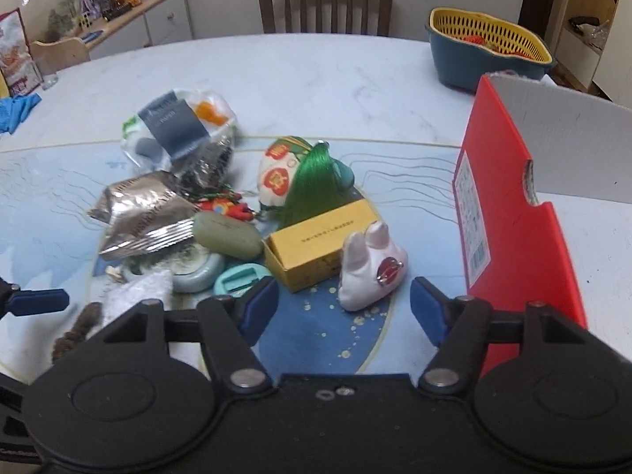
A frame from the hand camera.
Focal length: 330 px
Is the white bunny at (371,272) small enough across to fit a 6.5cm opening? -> yep
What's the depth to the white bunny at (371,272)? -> around 18.9cm
